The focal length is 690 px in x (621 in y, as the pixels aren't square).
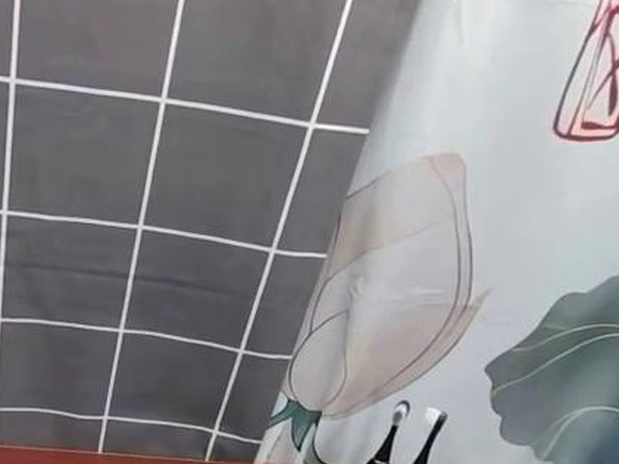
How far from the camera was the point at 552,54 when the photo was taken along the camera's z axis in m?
0.668

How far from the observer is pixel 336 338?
2.426ft

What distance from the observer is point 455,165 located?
0.678m

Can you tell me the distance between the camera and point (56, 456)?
70.2 centimetres

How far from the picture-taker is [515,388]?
0.804 meters

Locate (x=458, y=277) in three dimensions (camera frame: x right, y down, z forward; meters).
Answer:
(0.138, 0.052, 0.727)

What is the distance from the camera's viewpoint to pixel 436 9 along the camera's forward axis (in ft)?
2.034

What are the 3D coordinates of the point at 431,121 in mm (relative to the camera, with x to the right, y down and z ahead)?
(95, -99, 654)

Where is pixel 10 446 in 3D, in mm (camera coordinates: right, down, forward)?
(-323, 260, 688)

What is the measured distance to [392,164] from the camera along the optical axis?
25.92 inches

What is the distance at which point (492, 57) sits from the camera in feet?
2.135

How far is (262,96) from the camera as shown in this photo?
0.612 m
